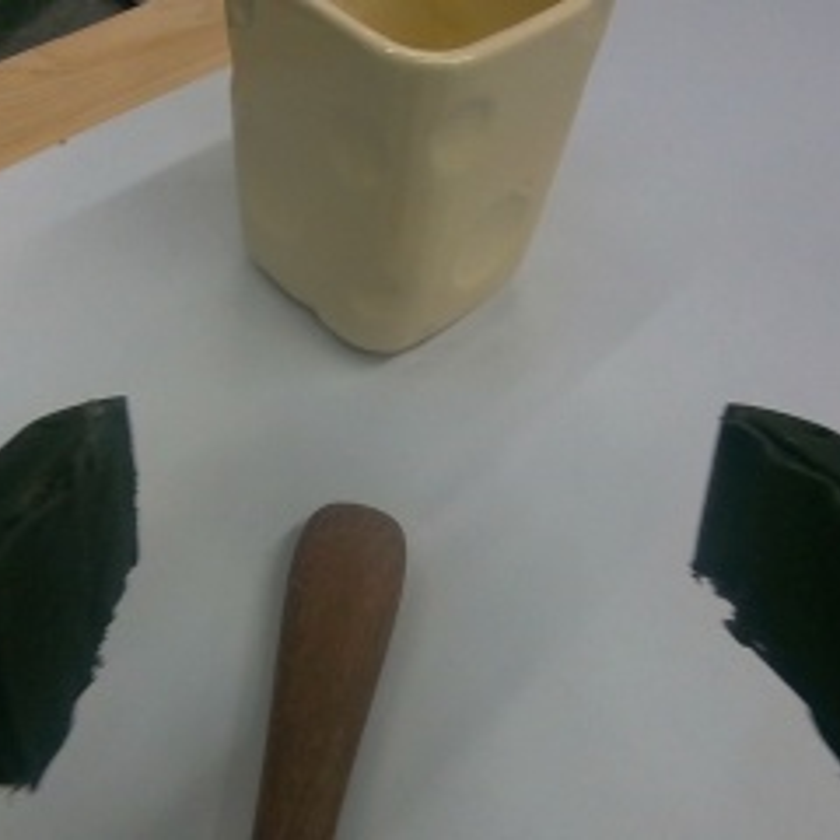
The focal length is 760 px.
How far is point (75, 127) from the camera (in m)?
0.343
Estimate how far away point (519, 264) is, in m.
0.266
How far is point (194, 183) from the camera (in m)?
0.298
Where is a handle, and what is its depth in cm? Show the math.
Position in the image: (348, 572)
Opposite edges: (277, 665), (373, 685)
Size in pixels = sqrt((373 - 277)^2 + (685 - 665)^2) = 98 px
Physical size: about 2.4 cm
Distance from the camera = focal length * physical size / size in pixels = 760 * 2.4 / 98 = 18.6 cm
